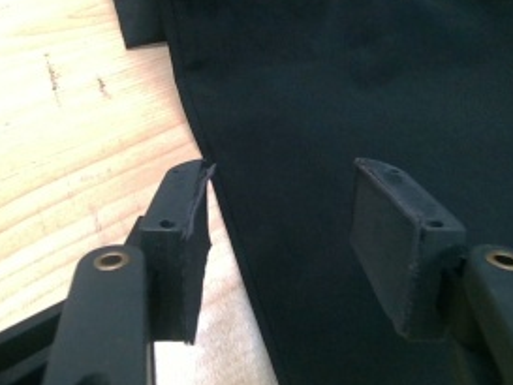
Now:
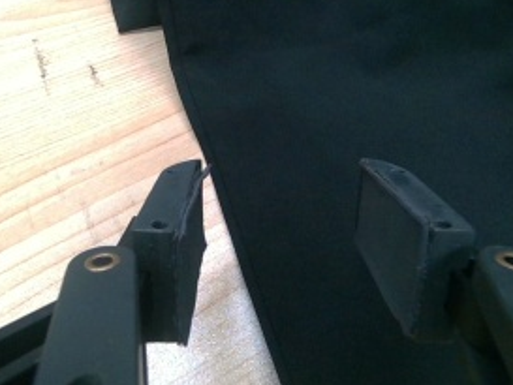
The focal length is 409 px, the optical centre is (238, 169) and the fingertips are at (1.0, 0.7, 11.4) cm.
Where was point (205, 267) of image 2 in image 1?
[209, 267]
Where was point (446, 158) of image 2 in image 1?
[432, 168]
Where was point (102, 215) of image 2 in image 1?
[110, 219]
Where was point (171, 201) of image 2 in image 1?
[178, 201]
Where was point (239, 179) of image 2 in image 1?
[239, 186]
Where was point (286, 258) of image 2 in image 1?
[281, 260]
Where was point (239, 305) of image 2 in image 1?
[237, 303]
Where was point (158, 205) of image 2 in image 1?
[165, 205]
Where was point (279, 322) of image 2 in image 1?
[275, 318]
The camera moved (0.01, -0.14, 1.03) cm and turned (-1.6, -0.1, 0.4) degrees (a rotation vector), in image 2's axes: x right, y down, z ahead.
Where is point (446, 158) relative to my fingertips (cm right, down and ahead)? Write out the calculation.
Same point in image 1: (432, 168)
Lens distortion: small
With the camera's turn undone = (432, 168) rotated by (1.6, 0.1, -0.4) degrees = (433, 155)
Parallax in x = 433 − 446 = -13 px
Pixels from centre = 433 − 238 = 195 px
Depth = (focal length × move right − pixels from centre × move ahead) ÷ parallax = (409 × 0.01 − 195 × 1.03) ÷ (-13) = (4.09 − 200.85) ÷ (-13) = -196.76 ÷ (-13) = 15.1 cm
Right of the camera = (x − centre x) × depth ÷ focal length = (446 − 238) × 15.1 ÷ 409 = 7.7 cm
Down from the camera = (y − centre y) × depth ÷ focal length = (158 − 169) × 15.1 ÷ 409 = -0.4 cm
From the fingertips = (right, down, depth) − fingertips = (7.7, -0.4, 15.1) − (1.0, 0.7, 11.4) = (6.7, -1.1, 3.7) cm
Would the fingertips close on that exact spot? no
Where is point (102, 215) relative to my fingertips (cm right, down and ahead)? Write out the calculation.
Same point in image 1: (110, 219)
Lens distortion: small
With the camera's turn undone = (110, 219) rotated by (1.6, 0.1, -0.4) degrees = (111, 208)
Parallax in x = 111 − 102 = 9 px, too small to triangulate
Estimated depth ≈ 14.5 cm
Right of the camera = (x − centre x) × depth ÷ focal length = (102 − 238) × 14.5 ÷ 409 = -4.8 cm
Down from the camera = (y − centre y) × depth ÷ focal length = (215 − 169) × 14.5 ÷ 409 = 1.6 cm
From the fingertips = (right, down, depth) − fingertips = (-4.8, 1.6, 14.5) − (1.0, 0.7, 11.4) = (-5.8, 0.9, 3.1) cm
Would the fingertips close on that exact spot? no
